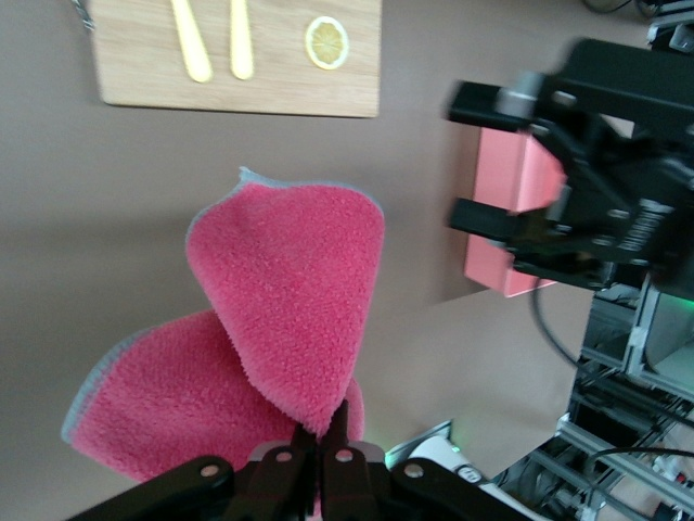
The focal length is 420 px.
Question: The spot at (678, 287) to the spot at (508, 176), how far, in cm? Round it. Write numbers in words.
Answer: Fifty-four centimetres.

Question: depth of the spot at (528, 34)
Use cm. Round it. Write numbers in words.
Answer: Seventy-seven centimetres.

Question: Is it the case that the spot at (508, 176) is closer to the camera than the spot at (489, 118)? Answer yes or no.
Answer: No.

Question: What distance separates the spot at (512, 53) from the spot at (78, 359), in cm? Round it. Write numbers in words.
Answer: Eighty-two centimetres.

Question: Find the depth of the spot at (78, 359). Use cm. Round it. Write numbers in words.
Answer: Forty-six centimetres.

